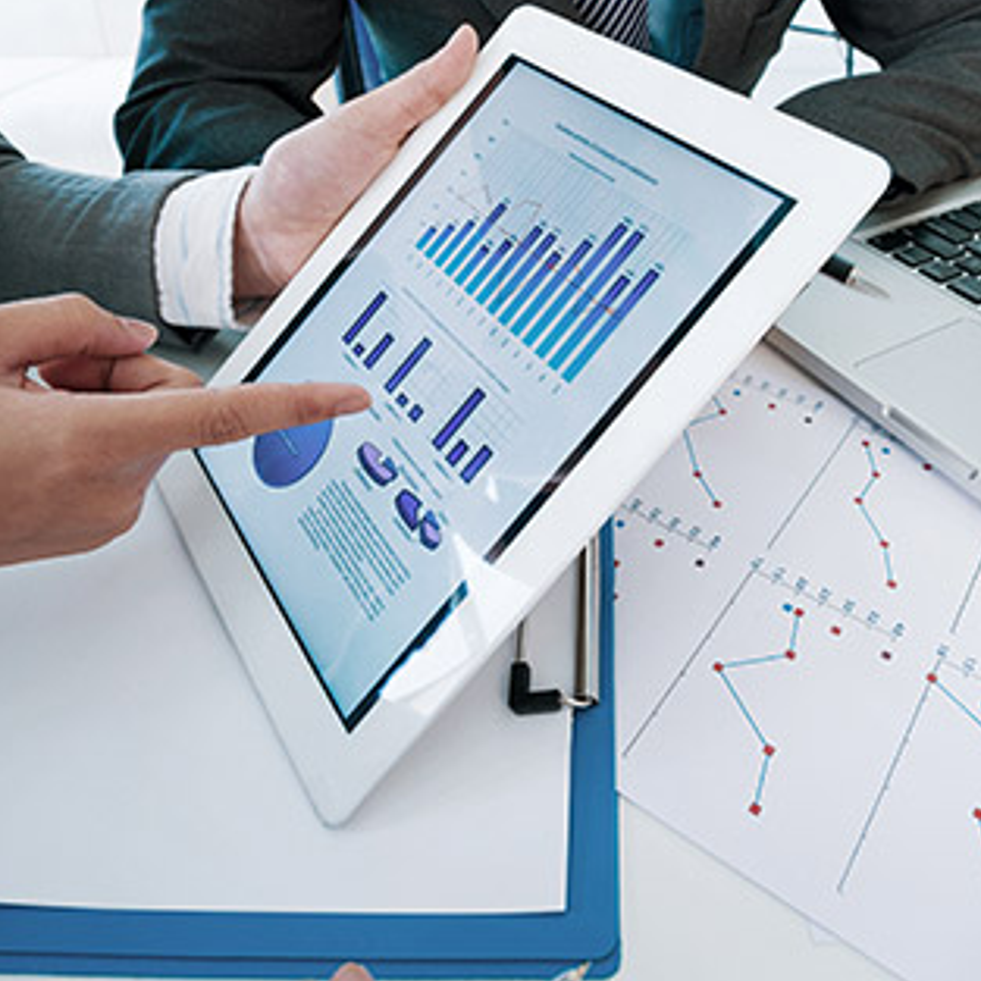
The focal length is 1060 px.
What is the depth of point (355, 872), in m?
0.273
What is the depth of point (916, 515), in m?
0.368
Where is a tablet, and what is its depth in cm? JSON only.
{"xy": [493, 374], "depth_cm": 30.5}
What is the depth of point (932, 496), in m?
0.375
